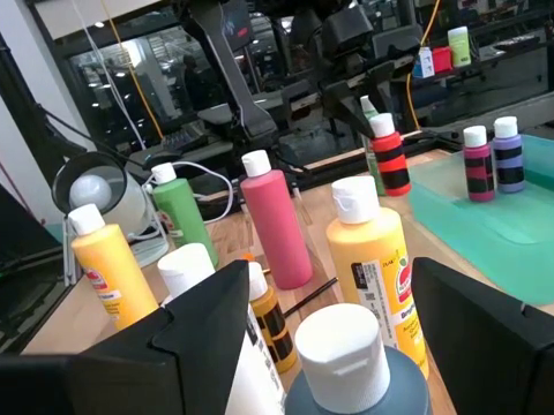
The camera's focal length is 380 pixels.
The separation between the fingertips and the white-capped orange bottle at pixel [365, 232] measures 12 centimeters.
Looking down the gripper's axis, the fingertips are behind the green bottle at pixel [174, 202] by 38 centimeters.
You point straight at the white cap at pixel [338, 344] after moving 0 centimeters to the right and 2 centimeters down.
For the fingers to line up with the green bottle at pixel [174, 202], the hand should shift 18 centimeters to the left.
